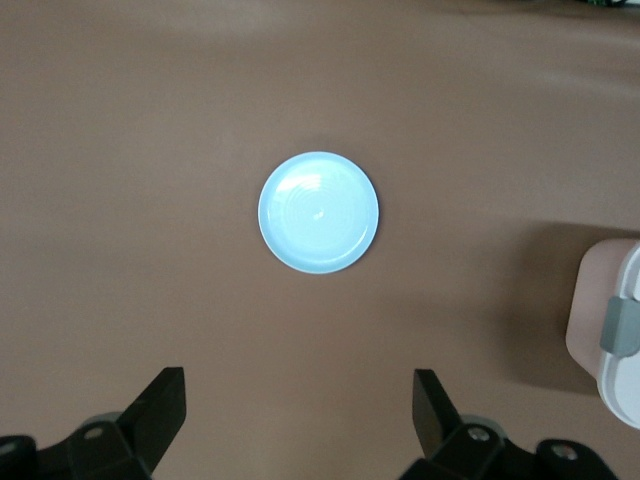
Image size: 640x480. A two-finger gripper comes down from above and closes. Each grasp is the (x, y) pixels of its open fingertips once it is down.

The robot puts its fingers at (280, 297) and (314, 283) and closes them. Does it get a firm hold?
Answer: No

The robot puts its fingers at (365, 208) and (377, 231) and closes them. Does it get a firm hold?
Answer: No

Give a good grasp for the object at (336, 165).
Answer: [[306, 147], [310, 173]]

